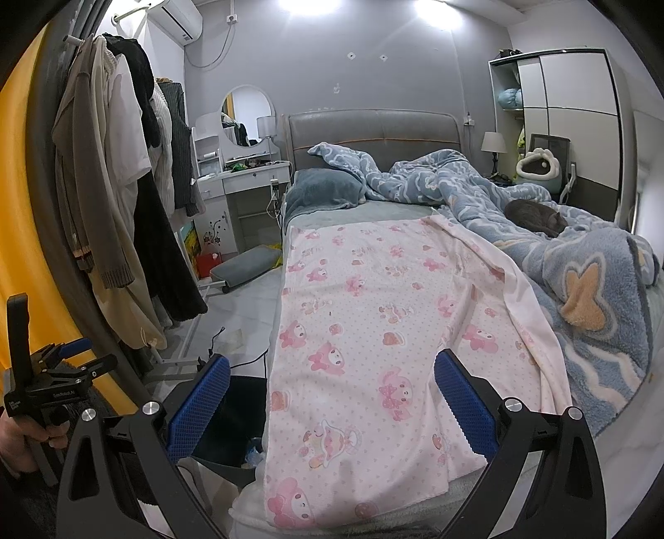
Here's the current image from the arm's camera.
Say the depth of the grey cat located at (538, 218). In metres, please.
about 0.692 metres
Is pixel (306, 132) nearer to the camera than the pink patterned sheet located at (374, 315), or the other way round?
the pink patterned sheet located at (374, 315)
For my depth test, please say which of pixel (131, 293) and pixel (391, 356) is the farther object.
pixel (131, 293)
